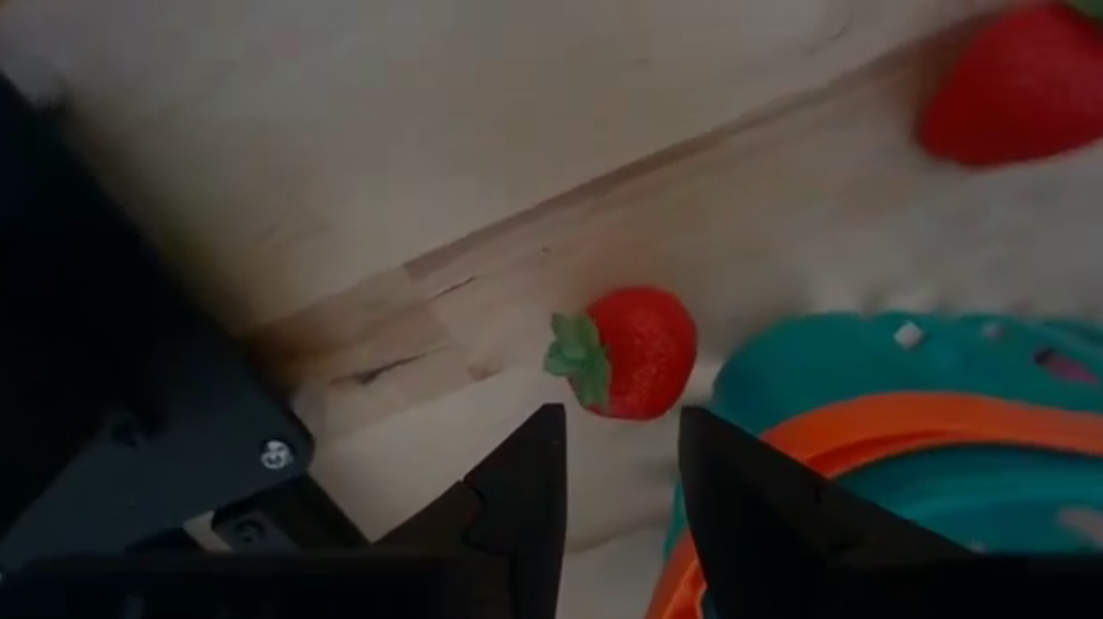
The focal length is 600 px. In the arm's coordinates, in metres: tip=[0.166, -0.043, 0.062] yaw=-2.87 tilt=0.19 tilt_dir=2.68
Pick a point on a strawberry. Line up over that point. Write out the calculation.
Strawberry: at (623, 352)
Where the gripper would land: (583, 329)
Offset right in the image ≈ 0.012 m
Offset up in the image ≈ -0.010 m
Image right, in the arm's axes = (cos(yaw), sin(yaw)) = (cos(-2.87), sin(-2.87)) = (-0.963, -0.268)
Image up, in the arm's axes = (-sin(yaw), cos(yaw)) = (0.268, -0.963)
Move = offset right · image right + offset up · image up = 0.012 · (-0.963, -0.268) + (-0.010) · (0.268, -0.963) = (-0.014, 0.006) m
New position = tip + move = (0.166, -0.043) + (-0.014, 0.006) = (0.152, -0.037) m
Distance to move = √((-0.014)² + 0.006²) = 0.015 m
Lined up before the move (within 0.02 m)? 0.015 < 0.02, so yes
